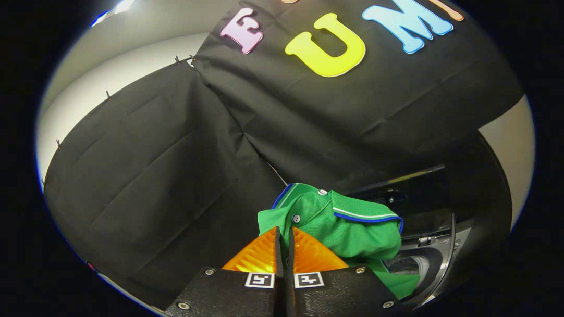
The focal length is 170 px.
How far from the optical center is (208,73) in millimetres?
861

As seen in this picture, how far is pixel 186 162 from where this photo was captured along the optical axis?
0.715m

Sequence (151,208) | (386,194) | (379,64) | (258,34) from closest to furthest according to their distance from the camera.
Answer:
(386,194), (379,64), (151,208), (258,34)

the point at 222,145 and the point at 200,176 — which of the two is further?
the point at 222,145

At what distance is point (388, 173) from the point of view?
67.0 cm

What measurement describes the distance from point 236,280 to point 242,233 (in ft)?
2.571

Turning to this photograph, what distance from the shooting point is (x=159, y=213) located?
1.851ft

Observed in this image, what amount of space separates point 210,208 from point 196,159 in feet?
0.909

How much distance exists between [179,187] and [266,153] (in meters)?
0.464

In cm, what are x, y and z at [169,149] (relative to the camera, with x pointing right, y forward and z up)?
(-53.7, 68.4, 4.9)

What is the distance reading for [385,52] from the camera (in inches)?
17.54

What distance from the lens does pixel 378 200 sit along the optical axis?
268 millimetres

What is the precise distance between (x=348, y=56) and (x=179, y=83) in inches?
38.06

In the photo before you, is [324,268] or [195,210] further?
[195,210]

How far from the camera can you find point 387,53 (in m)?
0.443

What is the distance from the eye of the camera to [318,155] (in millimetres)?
779

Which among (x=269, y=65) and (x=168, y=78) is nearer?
(x=269, y=65)

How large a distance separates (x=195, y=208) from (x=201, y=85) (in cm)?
80.7

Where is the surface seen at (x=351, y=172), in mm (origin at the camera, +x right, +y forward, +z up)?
(327, 757, -77)

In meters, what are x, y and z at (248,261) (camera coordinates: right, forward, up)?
(-0.022, 0.089, -0.075)

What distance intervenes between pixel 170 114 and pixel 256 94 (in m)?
0.477

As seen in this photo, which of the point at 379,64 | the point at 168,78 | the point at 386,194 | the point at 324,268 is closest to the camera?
the point at 324,268

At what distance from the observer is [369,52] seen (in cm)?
48.3
